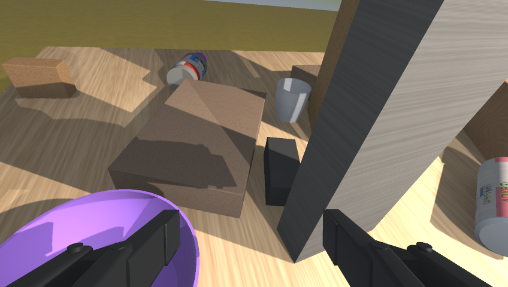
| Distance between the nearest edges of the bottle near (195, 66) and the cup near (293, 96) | 140 mm |
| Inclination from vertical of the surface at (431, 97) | 0° |
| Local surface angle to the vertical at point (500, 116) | 0° |
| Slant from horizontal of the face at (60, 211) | 86° |
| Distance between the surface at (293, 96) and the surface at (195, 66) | 185 mm |
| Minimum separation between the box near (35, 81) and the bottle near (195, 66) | 143 mm |
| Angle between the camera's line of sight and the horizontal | 41° |
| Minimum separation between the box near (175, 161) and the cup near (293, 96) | 16 mm |
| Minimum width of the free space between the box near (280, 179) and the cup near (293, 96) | 80 mm |
